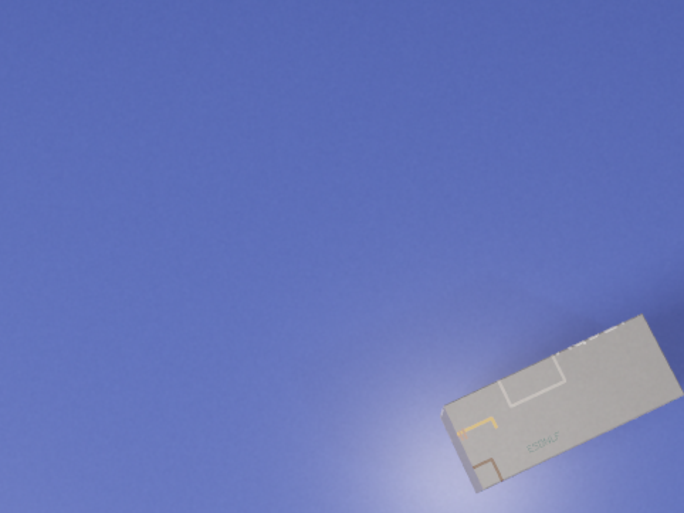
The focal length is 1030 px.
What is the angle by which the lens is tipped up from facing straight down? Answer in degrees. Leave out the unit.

16

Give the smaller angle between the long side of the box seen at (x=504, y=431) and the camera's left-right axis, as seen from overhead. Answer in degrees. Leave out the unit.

24

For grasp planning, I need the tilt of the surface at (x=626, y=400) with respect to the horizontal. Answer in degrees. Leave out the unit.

0

